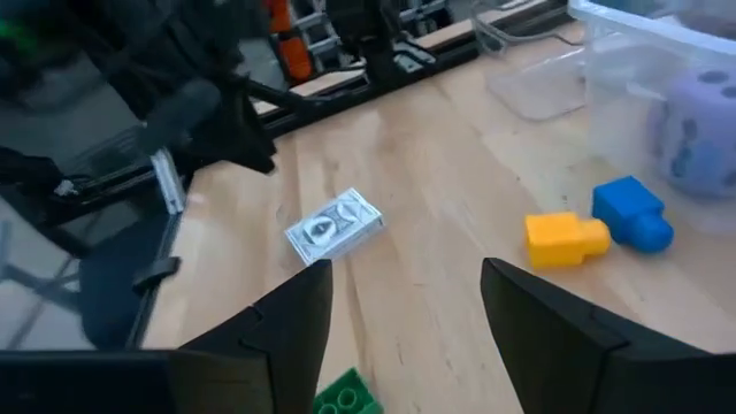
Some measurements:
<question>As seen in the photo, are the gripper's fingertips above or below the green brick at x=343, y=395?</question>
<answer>above</answer>
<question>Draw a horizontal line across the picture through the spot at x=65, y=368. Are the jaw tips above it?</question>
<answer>yes</answer>
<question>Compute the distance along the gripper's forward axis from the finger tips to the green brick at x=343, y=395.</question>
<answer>9.8 centimetres</answer>
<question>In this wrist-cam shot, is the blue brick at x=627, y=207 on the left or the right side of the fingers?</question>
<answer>right</answer>
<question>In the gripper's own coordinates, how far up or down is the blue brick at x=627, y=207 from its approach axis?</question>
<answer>4.1 centimetres down</answer>
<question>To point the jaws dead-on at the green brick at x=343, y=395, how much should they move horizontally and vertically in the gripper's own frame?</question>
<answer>2.9 centimetres to the left; 15.3 centimetres down</answer>
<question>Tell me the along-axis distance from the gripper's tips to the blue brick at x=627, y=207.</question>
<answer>16.7 centimetres</answer>
